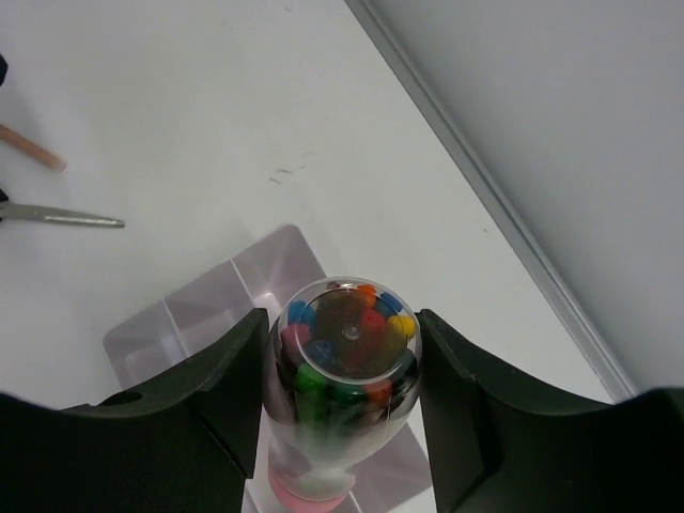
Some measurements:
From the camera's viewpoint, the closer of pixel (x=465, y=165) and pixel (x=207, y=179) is pixel (x=207, y=179).
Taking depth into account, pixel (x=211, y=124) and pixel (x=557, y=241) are 44.3 cm apart.
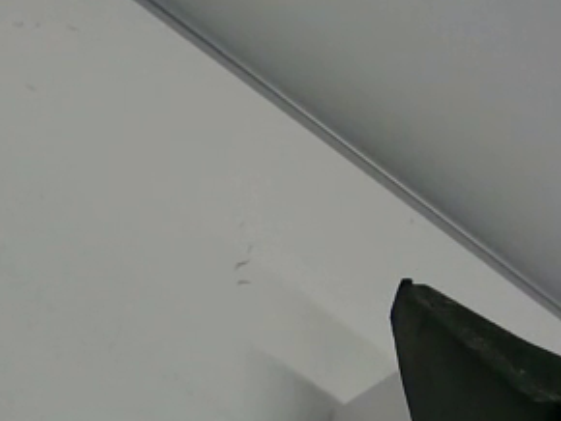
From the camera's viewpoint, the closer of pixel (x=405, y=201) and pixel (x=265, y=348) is pixel (x=265, y=348).
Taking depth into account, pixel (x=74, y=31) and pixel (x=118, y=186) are 16.7 cm apart.
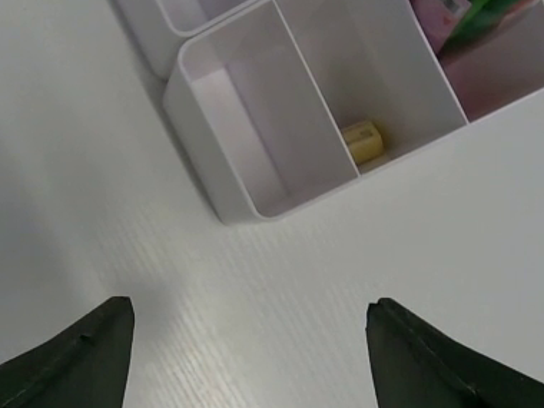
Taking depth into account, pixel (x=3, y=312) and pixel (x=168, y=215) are 10.2 cm apart.
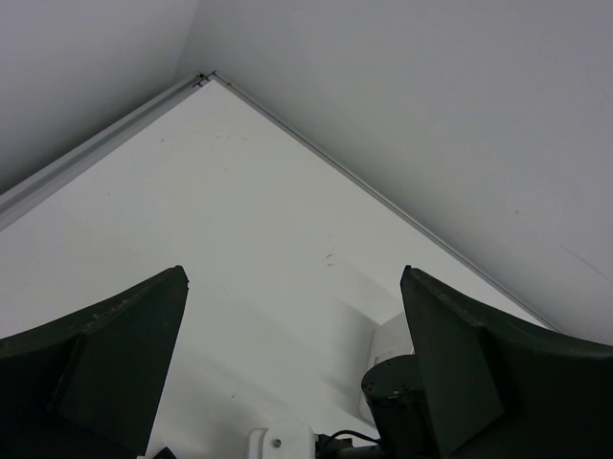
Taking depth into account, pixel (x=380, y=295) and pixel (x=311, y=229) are 15.8 cm apart.
